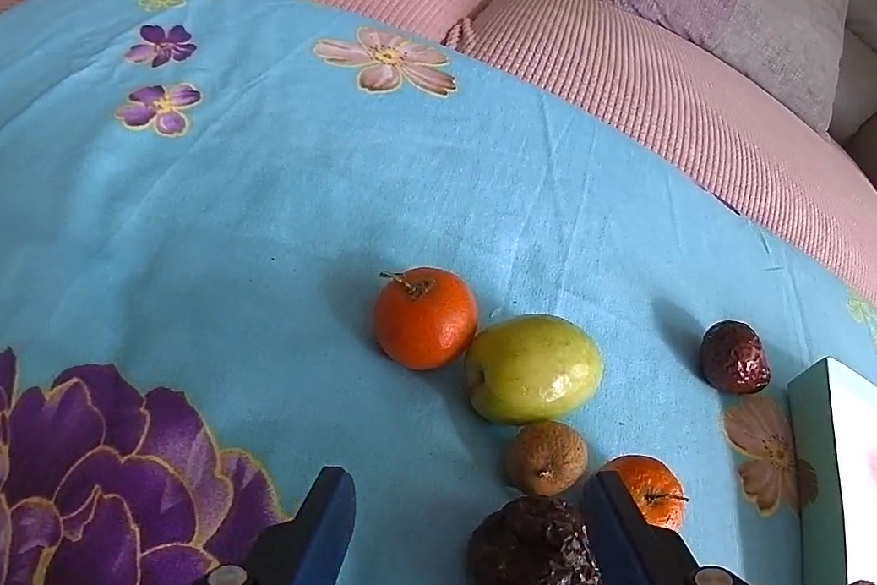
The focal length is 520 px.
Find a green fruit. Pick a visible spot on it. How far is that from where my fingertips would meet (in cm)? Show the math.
Where the fingertips would meet: pixel (464, 476), depth: about 13.1 cm
Green fruit: pixel (533, 365), depth: about 16.6 cm
Forward = object depth - fingertip depth = 16.6 - 13.1 = 3.5 cm
Right of the fingertips: about 2.2 cm
Down from the fingertips: about -2.7 cm
Total distance = sqrt(forward^2 + right^2 + down^2) = sqrt(3.5^2 + 2.2^2 + (-2.7)^2) = 4.9 cm
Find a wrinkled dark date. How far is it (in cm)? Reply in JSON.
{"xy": [529, 556], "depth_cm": 13.1}
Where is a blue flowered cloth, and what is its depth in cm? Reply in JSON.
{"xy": [78, 292], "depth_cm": 14.1}
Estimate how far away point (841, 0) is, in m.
0.558
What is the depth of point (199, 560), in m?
0.119
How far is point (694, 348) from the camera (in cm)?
24.2
